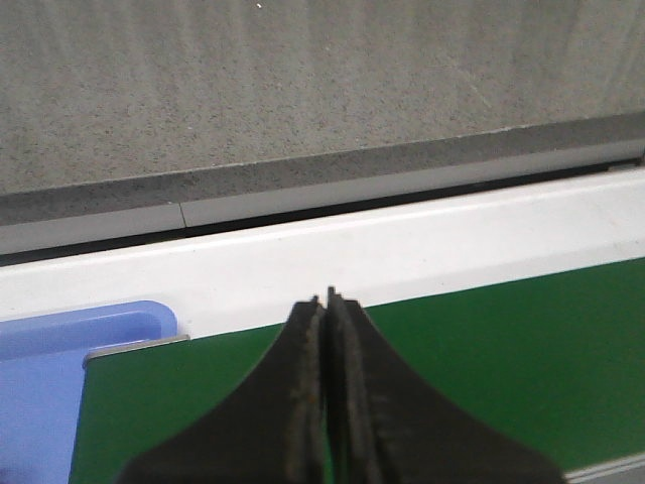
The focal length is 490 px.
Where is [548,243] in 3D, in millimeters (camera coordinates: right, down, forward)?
(237, 25, 523)

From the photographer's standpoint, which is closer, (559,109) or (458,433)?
(458,433)

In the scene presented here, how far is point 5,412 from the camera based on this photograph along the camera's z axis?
0.385 meters

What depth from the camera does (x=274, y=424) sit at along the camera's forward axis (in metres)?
0.067

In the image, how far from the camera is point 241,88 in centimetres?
51.1

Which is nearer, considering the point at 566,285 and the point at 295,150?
the point at 566,285

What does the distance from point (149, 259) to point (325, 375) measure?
392 millimetres

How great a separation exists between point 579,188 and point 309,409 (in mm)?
567

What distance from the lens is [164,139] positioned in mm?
503

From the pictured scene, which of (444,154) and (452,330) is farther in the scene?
(444,154)

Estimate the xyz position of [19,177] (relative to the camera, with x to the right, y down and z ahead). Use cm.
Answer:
(-30.2, -4.1, 49.5)

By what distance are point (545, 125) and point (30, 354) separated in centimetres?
57.2

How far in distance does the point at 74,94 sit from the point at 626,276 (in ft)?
1.723

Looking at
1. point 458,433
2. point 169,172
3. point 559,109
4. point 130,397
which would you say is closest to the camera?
point 458,433

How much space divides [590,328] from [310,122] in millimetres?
321

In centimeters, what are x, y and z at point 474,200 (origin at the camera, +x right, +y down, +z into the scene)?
(16.3, -2.1, 53.4)

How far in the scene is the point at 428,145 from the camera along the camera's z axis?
551 millimetres

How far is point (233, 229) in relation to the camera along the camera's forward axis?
0.530 metres

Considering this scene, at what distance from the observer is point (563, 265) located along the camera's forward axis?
1.658 ft

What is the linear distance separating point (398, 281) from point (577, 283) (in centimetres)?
15.7

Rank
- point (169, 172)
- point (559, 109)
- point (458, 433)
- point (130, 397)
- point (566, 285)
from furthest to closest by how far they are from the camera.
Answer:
1. point (559, 109)
2. point (169, 172)
3. point (566, 285)
4. point (130, 397)
5. point (458, 433)

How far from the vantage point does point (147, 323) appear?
43.1cm

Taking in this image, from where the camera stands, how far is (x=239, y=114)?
51.1cm
